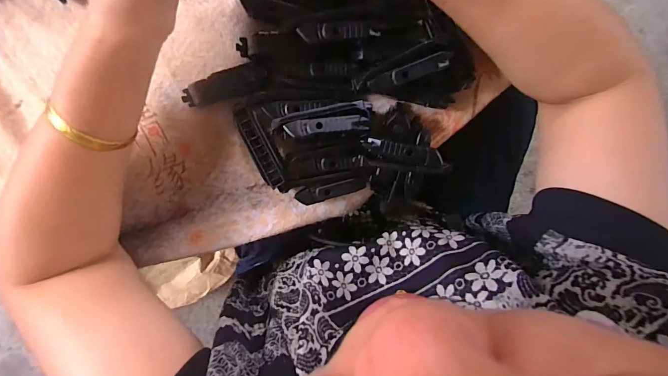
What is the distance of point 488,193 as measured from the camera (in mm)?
447

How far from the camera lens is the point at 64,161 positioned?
227 mm

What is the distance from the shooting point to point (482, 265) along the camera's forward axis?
0.271 m

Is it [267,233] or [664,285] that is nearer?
[664,285]

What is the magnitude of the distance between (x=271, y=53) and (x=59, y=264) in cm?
22.5

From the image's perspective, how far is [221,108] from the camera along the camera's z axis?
0.300 meters

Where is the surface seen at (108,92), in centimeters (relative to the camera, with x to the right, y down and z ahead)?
(-14.6, -6.2, 21.9)

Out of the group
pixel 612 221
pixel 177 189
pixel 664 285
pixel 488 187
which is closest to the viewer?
pixel 664 285

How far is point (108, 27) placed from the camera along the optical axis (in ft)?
0.652

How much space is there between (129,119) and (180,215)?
103mm

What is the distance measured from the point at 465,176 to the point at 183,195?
33.1 centimetres

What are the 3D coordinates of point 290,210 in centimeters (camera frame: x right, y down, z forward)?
(-4.1, 2.1, 32.1)

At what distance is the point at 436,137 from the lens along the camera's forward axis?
12.46 inches

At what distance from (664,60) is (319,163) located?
1.128 meters

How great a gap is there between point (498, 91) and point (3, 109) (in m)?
0.430

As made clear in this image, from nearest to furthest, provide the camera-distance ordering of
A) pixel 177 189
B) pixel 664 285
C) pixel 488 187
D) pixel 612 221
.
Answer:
pixel 664 285 < pixel 612 221 < pixel 177 189 < pixel 488 187

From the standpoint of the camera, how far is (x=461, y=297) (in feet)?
0.878

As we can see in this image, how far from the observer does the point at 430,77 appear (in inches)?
11.32

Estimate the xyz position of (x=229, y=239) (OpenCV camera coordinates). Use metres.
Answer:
(-0.099, 0.049, 0.321)

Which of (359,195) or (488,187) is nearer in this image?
(359,195)

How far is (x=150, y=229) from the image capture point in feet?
1.042

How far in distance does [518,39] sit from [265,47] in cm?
20.4

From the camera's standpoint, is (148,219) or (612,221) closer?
(612,221)
